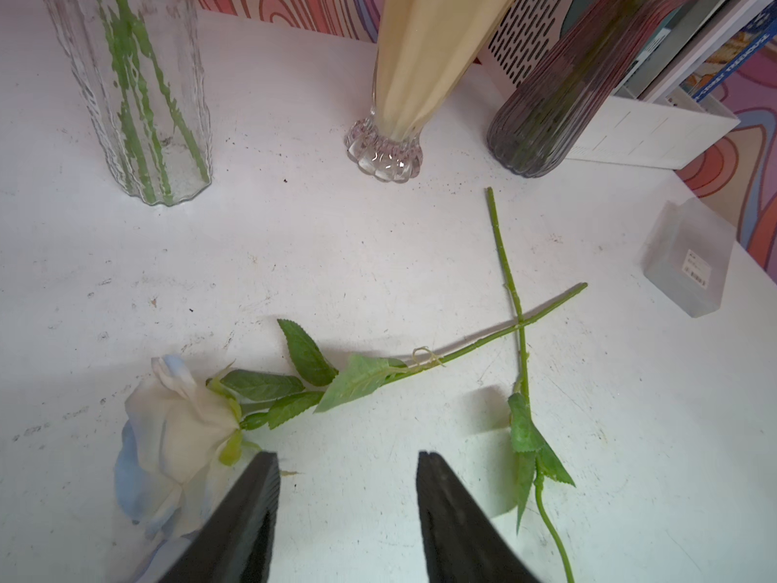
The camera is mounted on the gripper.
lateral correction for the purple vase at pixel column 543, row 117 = right by 9 inches
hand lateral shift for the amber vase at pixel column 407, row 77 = right by 2 inches
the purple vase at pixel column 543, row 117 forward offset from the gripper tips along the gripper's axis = 14 inches
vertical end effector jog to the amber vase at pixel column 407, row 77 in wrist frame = up by 4 inches
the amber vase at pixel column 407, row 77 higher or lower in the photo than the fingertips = higher
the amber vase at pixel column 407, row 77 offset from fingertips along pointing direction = 10 inches
